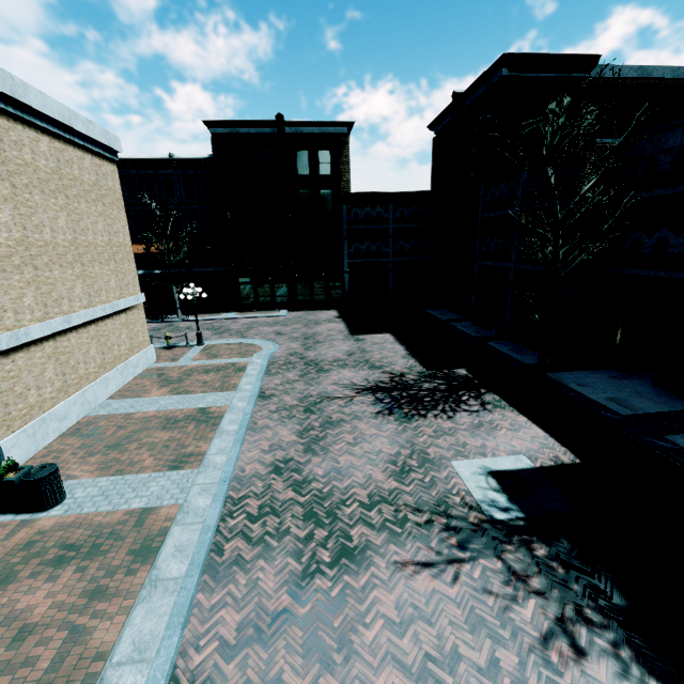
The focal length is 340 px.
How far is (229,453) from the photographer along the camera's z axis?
375 inches

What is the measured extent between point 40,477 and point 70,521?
115cm

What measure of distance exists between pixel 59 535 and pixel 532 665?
872 centimetres

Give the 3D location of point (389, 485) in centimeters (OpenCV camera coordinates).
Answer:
(115, 348, 829)

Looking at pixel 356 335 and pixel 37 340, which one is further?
pixel 356 335

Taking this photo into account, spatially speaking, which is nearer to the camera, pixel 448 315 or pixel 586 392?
pixel 586 392

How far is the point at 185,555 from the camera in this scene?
6.42 m

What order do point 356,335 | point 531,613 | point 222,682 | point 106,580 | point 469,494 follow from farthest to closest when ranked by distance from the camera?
point 356,335 → point 469,494 → point 106,580 → point 531,613 → point 222,682

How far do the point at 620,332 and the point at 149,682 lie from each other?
58.8 feet

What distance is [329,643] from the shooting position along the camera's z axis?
16.5 ft

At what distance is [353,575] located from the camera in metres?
6.07

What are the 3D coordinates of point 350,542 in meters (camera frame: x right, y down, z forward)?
(0.16, 3.96, 6.75)

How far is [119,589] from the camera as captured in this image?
19.2ft

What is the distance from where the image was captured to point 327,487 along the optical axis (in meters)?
8.29

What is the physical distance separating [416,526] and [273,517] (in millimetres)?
3054

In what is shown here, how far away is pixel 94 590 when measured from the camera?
584 centimetres

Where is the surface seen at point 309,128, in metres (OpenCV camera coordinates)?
(-2.61, -17.07, 27.38)

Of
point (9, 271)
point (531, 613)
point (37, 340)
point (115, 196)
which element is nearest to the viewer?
point (531, 613)

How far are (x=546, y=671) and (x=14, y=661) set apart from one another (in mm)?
7437

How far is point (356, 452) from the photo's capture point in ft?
31.7

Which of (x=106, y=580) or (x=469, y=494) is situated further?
(x=469, y=494)

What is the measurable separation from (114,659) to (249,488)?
376cm

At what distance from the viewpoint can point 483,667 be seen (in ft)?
15.4
